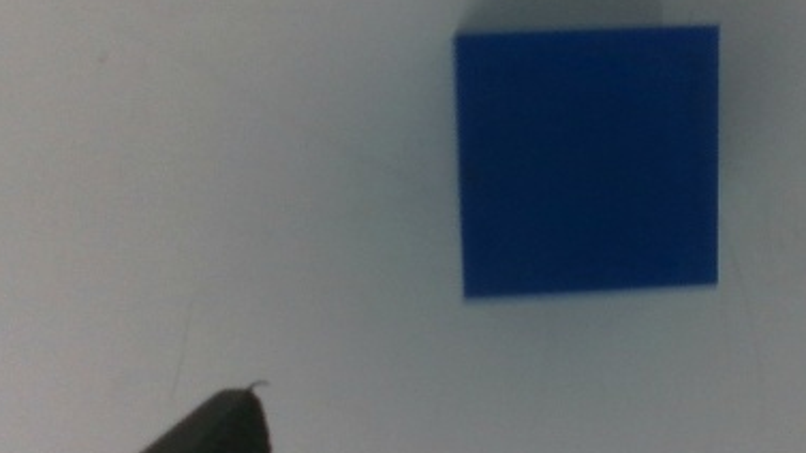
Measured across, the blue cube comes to 5.2 cm.
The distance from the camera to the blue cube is 18.8 cm.
